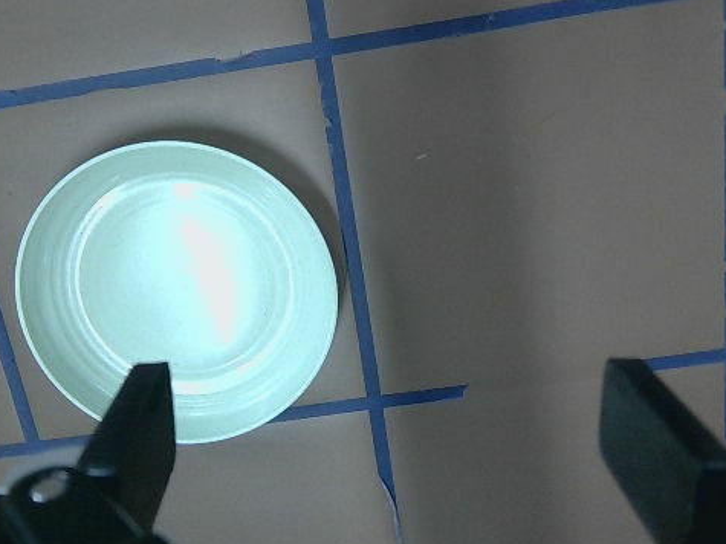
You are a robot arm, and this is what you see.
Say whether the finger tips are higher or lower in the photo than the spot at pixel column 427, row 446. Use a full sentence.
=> The finger tips are higher in the photo.
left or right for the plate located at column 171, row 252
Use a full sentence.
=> The side of the gripper that the plate located at column 171, row 252 is on is the left.
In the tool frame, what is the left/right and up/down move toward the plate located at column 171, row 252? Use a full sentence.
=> Aligning the claw with the plate located at column 171, row 252 in the tool frame takes 12.0 centimeters left and 5.1 centimeters down.
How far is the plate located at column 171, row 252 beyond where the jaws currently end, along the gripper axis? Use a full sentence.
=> The remaining forward travel before the fingers are even with the plate located at column 171, row 252 is 28.4 centimeters.
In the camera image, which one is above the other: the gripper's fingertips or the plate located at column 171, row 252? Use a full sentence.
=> In the camera image, the plate located at column 171, row 252 is above the gripper's fingertips.
